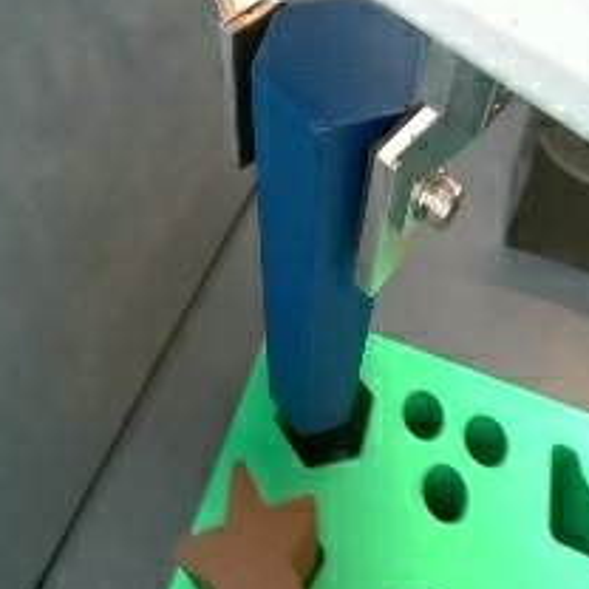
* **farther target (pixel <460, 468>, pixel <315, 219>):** pixel <460, 468>
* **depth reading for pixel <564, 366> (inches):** 11.8
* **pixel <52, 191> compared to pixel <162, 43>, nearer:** pixel <52, 191>
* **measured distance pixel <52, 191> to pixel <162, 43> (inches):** 5.2
